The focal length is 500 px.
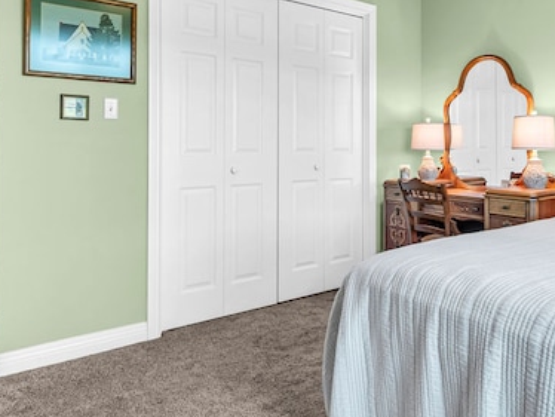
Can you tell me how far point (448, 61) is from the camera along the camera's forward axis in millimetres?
3763

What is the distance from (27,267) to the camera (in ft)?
8.66

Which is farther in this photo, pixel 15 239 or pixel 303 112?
pixel 303 112

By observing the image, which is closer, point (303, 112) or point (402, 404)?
point (402, 404)

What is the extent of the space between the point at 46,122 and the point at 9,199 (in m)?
0.40

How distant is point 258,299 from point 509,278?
232 centimetres

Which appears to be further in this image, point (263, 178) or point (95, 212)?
point (263, 178)

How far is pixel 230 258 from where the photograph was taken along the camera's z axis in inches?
130

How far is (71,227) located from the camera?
273 centimetres

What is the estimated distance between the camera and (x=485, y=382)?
46.9 inches

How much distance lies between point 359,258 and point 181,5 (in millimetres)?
2196

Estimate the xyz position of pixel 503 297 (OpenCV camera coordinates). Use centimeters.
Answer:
(56, 22, 121)

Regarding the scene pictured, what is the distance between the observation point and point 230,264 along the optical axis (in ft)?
10.9

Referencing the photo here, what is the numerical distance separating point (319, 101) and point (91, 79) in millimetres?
1533

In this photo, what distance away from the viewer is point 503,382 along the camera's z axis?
1.17 metres

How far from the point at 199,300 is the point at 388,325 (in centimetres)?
192

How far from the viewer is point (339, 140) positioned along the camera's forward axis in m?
3.69

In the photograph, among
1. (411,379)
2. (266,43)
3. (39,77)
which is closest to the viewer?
(411,379)

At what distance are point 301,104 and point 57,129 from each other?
155 centimetres

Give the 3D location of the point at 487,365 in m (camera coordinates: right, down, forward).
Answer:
(0.50, 0.37, 1.19)

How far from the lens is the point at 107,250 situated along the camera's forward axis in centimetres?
284

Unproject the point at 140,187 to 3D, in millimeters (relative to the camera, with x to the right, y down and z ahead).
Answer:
(-742, -126, 2892)

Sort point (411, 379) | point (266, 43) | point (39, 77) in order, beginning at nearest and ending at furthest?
point (411, 379), point (39, 77), point (266, 43)
